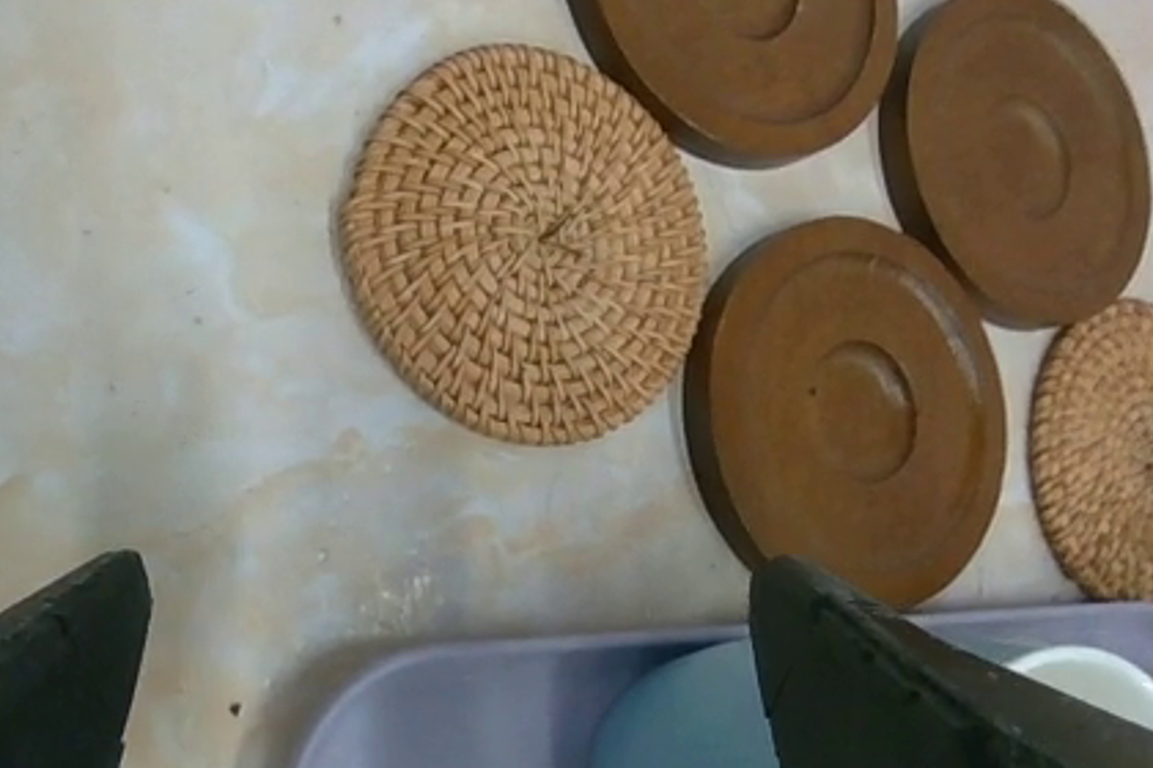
Query: check: width of the tan woven coaster @ x=522, y=223 < 20 cm? True or false?
Result: true
Query: How far does the camera sit from the tan woven coaster @ x=522, y=223? Tell me briefly.
Result: 25.9 cm from the camera.
